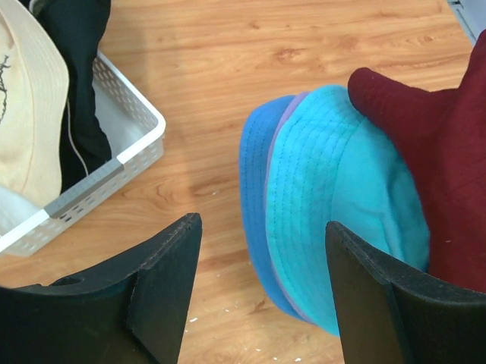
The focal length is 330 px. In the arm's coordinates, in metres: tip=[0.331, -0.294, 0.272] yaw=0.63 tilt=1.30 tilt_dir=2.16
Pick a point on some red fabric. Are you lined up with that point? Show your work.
Red fabric: pixel (485, 136)
Where the gripper would land if it went straight down: (227, 289)
Gap right in the image ≈ 0.089 m
Gap up in the image ≈ 0.034 m
Image right, in the arm's axes = (cos(yaw), sin(yaw)) = (cos(0.63), sin(0.63)) = (0.808, 0.589)
Image up, in the arm's axes = (-sin(yaw), cos(yaw)) = (-0.589, 0.808)
Move = gap right × image right + gap up × image up = 0.089 × (0.808, 0.589) + 0.034 × (-0.589, 0.808) = (0.052, 0.080) m
New position = tip + move = (0.331, -0.294) + (0.052, 0.080) = (0.383, -0.214) m
Length of the move = √(0.052² + 0.080²) = 0.095 m
Lined up (within 0.02 m)? 0.095 ≥ 0.02, so no
